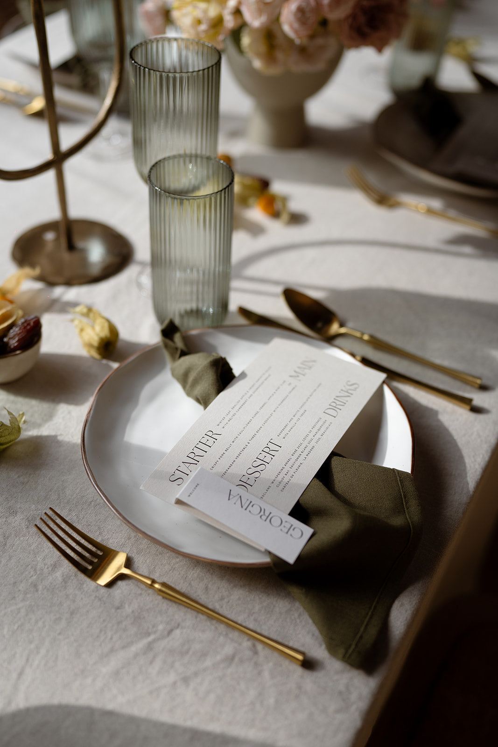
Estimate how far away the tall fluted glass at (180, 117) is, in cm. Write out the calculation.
Opposite edges: (146, 40), (146, 181)
True span across the line of sight ≈ 15.5 cm
Span in the image = 181 - 40 = 141 px
Focal length ≈ 610 px
Depth = focal length * true span / span in the image = 610 * 15.5 / 141 = 67.1 cm
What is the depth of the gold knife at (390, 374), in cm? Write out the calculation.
Opposite edges: (238, 312), (472, 405)
True span across the line of sight ≈ 27.4 cm
Span in the image = sqrt((472 - 238)^2 + (405 - 312)^2) = 252 px
Depth = focal length * true span / span in the image = 610 * 27.4 / 252 = 66.3 cm
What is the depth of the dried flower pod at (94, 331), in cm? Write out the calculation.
Opposite edges: (81, 304), (107, 357)
True span across the line of sight ≈ 6.6 cm
Span in the image = sqrt((107 - 81)^2 + (357 - 304)^2) = 59 px
Depth = focal length * true span / span in the image = 610 * 6.6 / 59 = 68.2 cm
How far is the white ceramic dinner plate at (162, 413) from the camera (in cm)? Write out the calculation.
Opposite edges: (80, 446), (413, 446)
True span across the line of sight ≈ 31.1 cm
Span in the image = 413 - 80 = 333 px
Depth = focal length * true span / span in the image = 610 * 31.1 / 333 = 57.0 cm
